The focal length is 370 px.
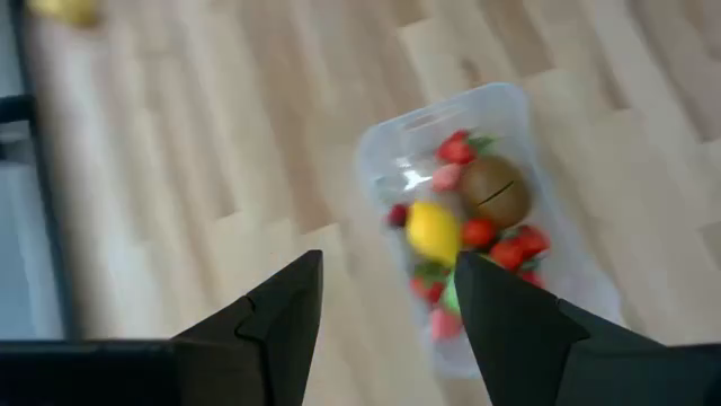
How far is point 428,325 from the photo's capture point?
1.102 feet

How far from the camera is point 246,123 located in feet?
1.260

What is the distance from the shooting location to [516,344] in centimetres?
7.4

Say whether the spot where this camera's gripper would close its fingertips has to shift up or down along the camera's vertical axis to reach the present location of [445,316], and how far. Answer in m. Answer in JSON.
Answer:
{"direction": "down", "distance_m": 0.076}

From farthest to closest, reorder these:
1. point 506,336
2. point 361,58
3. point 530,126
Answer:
1. point 361,58
2. point 530,126
3. point 506,336

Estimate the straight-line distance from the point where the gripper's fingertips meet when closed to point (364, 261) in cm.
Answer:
24.3

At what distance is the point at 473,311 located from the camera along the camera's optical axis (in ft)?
0.304

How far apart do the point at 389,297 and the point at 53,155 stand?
1.309 ft

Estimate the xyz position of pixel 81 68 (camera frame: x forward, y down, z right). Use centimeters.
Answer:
(41.5, -15.9, -32.4)

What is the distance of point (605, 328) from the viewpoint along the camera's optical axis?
6.4 cm

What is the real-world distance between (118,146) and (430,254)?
352mm

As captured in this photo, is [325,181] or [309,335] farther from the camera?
[325,181]

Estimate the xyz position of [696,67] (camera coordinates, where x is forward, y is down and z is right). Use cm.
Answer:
(34.5, -13.3, 31.8)

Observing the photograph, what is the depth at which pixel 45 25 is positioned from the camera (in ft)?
1.402

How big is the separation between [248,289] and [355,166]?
0.527 ft

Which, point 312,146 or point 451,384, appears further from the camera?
point 312,146

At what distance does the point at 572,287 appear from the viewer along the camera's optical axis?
327mm

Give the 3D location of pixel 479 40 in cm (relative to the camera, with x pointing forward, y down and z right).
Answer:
(37.1, -17.1, 11.9)

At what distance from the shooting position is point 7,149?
39.7 centimetres

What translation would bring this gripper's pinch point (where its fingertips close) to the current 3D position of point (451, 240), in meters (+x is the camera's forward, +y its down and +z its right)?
(0.202, 0.010, 0.065)

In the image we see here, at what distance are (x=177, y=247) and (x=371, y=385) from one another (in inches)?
9.25

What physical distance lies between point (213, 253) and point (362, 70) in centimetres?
24.1

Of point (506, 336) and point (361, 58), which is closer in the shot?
point (506, 336)

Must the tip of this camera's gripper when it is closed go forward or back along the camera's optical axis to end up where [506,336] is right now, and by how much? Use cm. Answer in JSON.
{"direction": "back", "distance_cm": 3.2}

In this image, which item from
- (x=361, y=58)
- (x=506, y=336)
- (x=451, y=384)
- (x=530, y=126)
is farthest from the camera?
(x=361, y=58)

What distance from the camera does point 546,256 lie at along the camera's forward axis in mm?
333

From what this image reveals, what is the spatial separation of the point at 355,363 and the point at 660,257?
292mm
